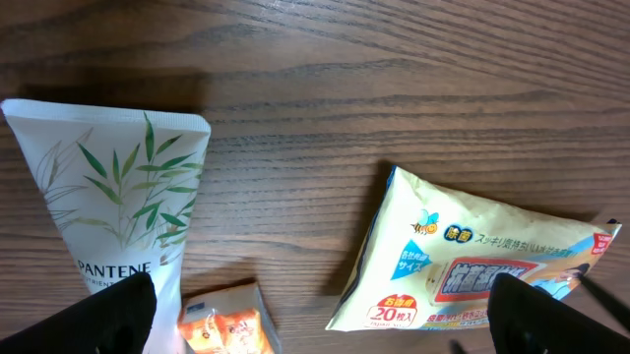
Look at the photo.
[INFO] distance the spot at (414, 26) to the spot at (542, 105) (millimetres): 108
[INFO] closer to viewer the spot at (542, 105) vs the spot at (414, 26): spot at (414, 26)
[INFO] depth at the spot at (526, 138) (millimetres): 211
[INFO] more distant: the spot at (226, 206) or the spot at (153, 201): spot at (226, 206)
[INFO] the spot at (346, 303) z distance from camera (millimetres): 218
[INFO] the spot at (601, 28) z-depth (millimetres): 180
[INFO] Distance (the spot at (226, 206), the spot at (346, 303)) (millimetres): 105
